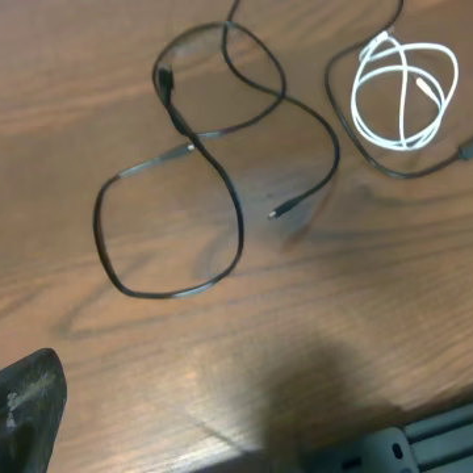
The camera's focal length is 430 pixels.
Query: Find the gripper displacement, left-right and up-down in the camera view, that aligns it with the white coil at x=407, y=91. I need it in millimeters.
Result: Right: 144 millimeters, up: 24 millimeters.
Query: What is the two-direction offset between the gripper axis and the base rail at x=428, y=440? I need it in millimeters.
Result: Right: 123 millimeters, down: 205 millimeters.
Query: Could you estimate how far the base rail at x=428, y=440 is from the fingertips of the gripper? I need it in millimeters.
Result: About 287 millimeters.
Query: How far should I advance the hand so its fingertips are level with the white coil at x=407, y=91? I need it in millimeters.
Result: About 388 millimeters.
